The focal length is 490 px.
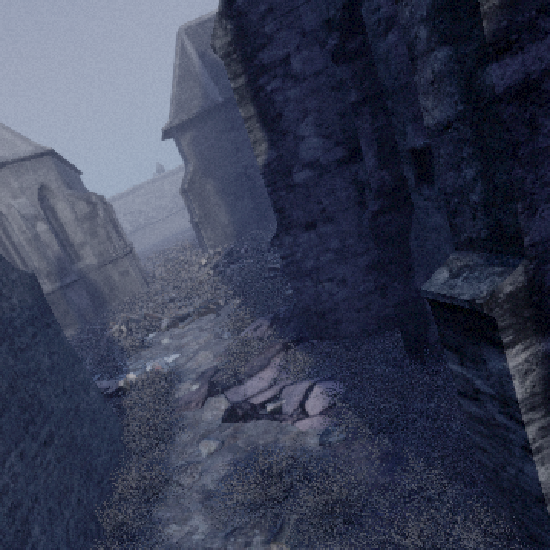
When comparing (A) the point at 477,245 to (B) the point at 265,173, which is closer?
(A) the point at 477,245

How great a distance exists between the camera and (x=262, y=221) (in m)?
28.5

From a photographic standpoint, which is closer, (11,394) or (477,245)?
(477,245)

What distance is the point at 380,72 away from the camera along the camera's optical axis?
5.77 m

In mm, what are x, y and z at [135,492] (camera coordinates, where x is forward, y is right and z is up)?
(5762, -1784, -2776)

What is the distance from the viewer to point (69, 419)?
19.6ft

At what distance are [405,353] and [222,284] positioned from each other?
10774 millimetres

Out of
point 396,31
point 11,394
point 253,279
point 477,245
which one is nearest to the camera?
point 477,245

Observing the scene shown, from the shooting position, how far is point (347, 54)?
581 cm

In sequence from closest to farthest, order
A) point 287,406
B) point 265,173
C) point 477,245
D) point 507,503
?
point 477,245 < point 507,503 < point 287,406 < point 265,173

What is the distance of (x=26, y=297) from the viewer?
6574 mm

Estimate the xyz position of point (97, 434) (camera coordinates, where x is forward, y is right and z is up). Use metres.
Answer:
(6.54, -2.55, -2.28)

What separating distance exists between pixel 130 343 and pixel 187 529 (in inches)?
361

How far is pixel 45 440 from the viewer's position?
506 centimetres

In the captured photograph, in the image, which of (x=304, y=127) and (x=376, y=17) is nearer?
(x=376, y=17)

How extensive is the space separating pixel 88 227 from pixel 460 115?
22.4 metres

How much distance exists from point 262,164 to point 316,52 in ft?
5.06

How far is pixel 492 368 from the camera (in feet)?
9.25

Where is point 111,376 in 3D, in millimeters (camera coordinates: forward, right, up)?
(12382, -4351, -2691)

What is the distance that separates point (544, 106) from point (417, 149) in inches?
124

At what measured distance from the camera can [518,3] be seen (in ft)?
8.09

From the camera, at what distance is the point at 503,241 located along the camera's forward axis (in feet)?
9.02

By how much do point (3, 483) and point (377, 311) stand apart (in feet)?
18.1
